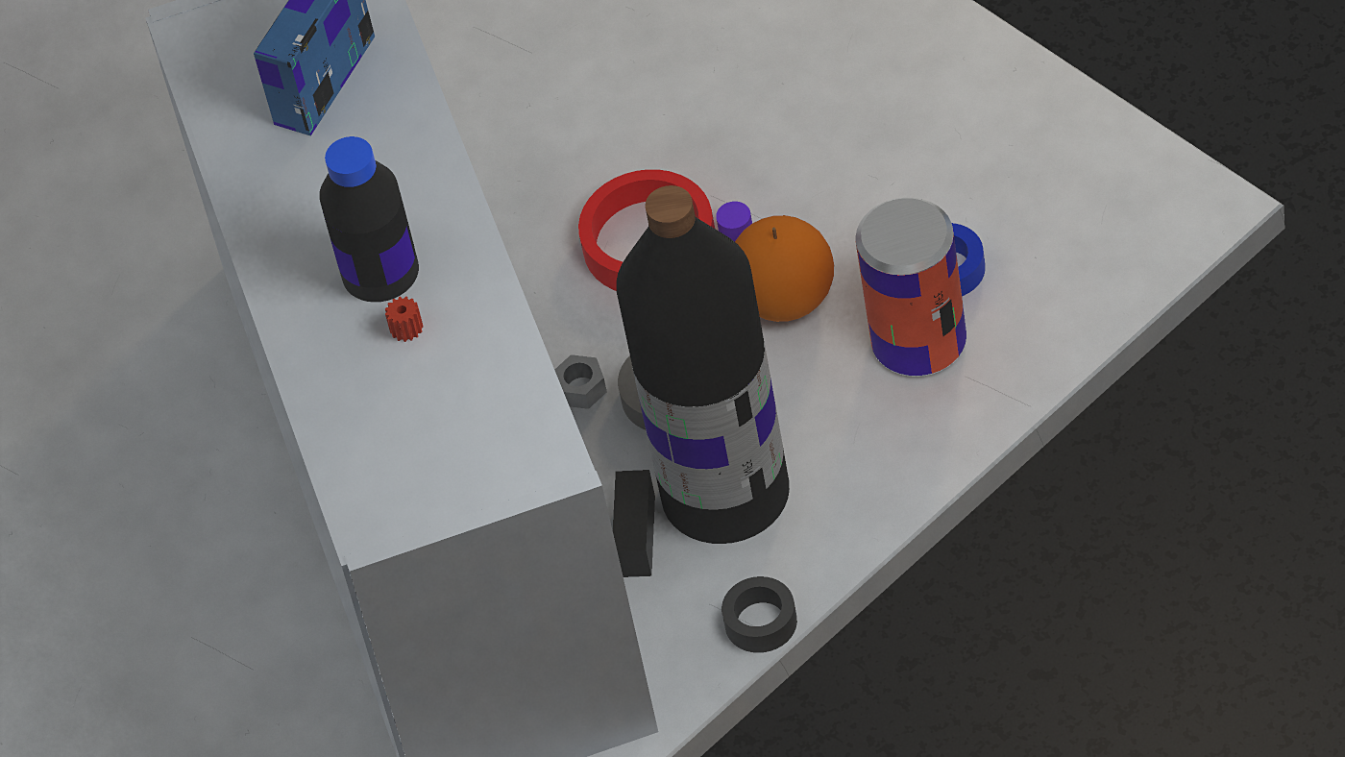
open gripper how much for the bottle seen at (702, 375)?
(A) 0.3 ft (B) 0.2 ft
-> (A) 0.3 ft
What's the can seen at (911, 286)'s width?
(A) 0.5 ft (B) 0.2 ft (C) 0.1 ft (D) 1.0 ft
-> (B) 0.2 ft
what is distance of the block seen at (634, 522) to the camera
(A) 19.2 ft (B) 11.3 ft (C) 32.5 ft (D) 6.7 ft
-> (B) 11.3 ft
